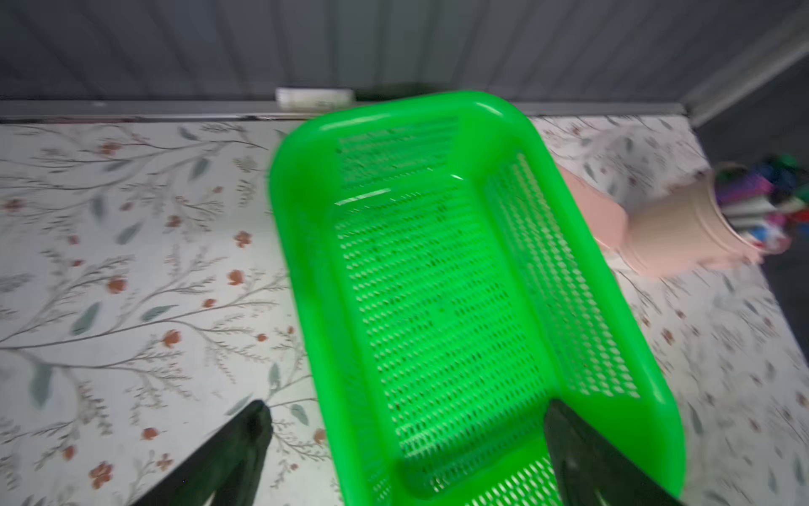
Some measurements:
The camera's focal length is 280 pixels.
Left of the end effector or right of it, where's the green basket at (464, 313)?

The answer is right.

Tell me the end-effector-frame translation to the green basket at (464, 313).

Move the gripper 70 mm right, 114 mm down and 194 mm forward.

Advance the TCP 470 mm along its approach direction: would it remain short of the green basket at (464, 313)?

No.

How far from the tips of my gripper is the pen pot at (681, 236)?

About 388 mm.

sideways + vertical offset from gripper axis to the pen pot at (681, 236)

In the tool frame, pointing the fingers straight at the pen pot at (681, 236) calls for a shift of 311 mm right and 40 mm down.

